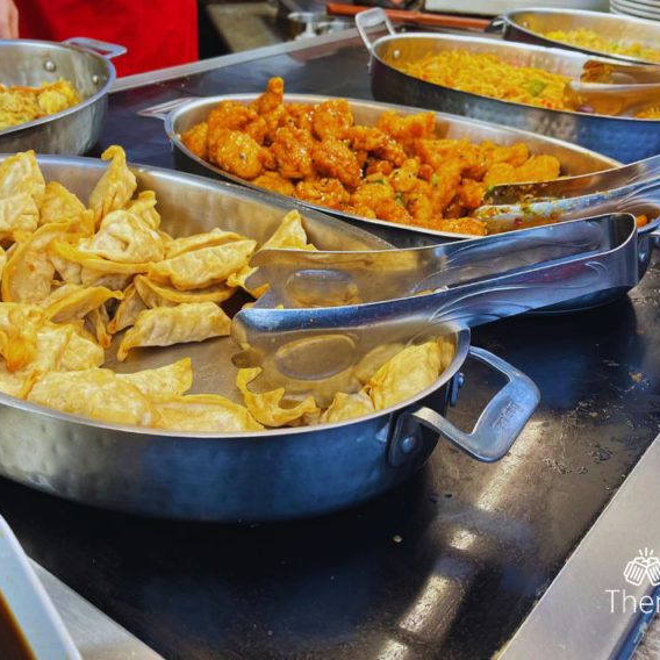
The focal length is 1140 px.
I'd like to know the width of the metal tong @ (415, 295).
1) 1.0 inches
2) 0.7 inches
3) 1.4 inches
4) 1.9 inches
4) 1.9 inches
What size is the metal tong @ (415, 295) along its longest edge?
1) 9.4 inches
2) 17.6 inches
1) 9.4 inches
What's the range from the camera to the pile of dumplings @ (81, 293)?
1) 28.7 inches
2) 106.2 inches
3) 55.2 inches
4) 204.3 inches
1) 28.7 inches
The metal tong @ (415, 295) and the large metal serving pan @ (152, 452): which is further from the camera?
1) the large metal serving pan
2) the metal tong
2) the metal tong
